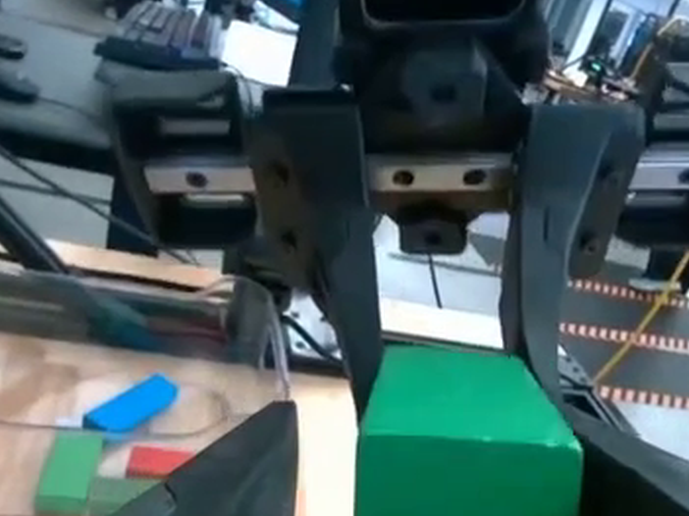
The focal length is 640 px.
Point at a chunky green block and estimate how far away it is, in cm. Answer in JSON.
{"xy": [468, 448], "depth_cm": 8.3}
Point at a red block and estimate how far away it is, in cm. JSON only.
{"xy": [154, 462], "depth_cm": 44.4}
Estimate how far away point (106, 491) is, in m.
0.412
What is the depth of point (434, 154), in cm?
18.8
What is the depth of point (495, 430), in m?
0.087
